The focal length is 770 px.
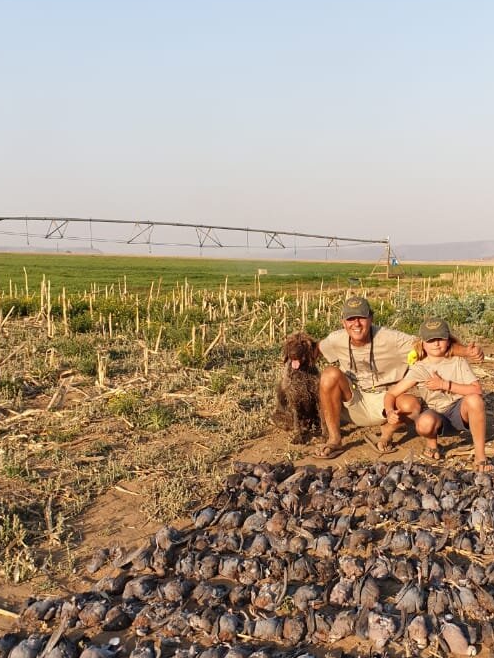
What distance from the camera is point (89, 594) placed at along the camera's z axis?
5785 millimetres

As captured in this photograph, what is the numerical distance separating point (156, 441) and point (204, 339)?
6.07 meters

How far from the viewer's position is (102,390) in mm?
11514

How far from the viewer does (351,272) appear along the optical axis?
5956cm

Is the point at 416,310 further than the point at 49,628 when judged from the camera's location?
Yes

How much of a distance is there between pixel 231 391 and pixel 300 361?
2.55 metres

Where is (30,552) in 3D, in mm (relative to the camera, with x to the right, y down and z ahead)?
(-1890, 1958, 6677)

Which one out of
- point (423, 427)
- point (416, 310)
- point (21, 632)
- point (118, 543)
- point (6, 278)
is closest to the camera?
point (21, 632)

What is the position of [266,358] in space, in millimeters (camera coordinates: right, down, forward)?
(364, 555, 14009)

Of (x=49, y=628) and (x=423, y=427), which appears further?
(x=423, y=427)

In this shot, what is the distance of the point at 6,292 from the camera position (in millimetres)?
29178

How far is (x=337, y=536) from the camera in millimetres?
6521

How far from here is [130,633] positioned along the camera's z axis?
545cm

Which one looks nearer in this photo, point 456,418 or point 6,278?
point 456,418

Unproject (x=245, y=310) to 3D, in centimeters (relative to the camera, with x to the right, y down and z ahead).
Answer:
(-2, -46, 2119)

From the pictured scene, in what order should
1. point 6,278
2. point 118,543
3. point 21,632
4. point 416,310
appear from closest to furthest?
point 21,632 → point 118,543 → point 416,310 → point 6,278

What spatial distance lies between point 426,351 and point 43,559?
14.9 ft

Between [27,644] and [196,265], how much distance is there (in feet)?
236

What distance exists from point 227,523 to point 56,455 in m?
2.75

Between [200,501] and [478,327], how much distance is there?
468 inches

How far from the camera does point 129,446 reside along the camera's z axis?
30.2ft

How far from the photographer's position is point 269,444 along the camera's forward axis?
925cm

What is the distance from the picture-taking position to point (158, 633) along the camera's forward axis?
5.40 m
